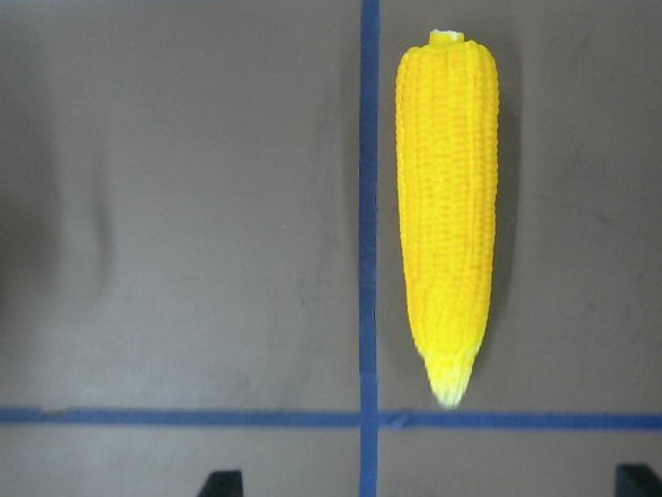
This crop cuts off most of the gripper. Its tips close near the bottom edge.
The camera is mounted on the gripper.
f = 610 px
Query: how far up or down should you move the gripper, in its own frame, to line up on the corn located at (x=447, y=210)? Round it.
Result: The gripper should go 0.07 m up.
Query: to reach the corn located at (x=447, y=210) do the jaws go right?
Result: Yes.
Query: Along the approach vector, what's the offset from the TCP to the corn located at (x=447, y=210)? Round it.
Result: About 0.13 m, forward only.
